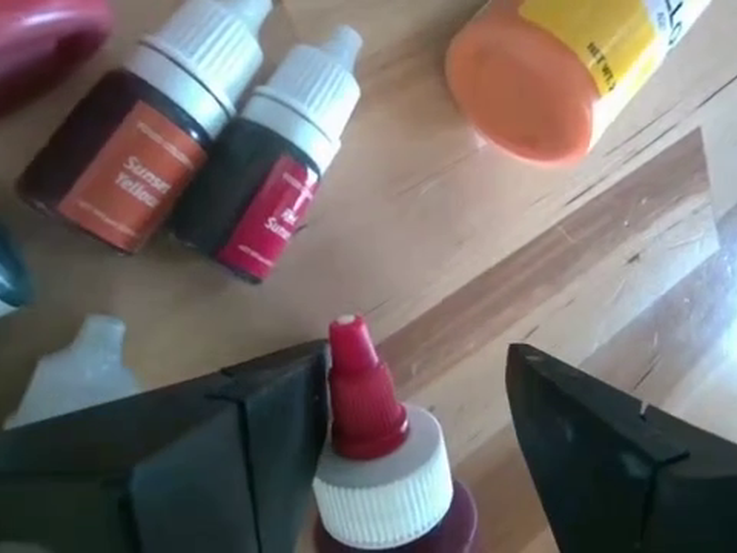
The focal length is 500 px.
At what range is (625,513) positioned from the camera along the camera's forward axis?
64 mm

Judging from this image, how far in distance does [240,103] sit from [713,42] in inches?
4.51

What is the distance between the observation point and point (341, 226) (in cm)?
9.2

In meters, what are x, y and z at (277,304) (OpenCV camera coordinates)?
(-0.017, 0.005, 0.091)

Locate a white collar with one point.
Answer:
[387,503]

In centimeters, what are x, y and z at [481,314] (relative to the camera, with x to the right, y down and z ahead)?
(2.5, 0.8, 11.0)

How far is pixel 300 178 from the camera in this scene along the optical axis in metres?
0.08

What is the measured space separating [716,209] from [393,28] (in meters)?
0.11

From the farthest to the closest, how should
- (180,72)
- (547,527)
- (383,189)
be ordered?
(547,527), (383,189), (180,72)

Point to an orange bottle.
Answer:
(570, 69)

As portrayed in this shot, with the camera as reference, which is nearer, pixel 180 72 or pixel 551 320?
pixel 180 72

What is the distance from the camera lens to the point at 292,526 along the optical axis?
0.253 ft

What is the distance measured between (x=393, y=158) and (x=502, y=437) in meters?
0.07

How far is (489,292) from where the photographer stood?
109 millimetres

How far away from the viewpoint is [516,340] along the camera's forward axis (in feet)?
0.38

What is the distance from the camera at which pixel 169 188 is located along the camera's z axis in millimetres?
75

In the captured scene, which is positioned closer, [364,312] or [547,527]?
[364,312]

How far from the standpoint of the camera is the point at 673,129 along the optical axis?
0.12 metres

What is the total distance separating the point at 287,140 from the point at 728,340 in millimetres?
151
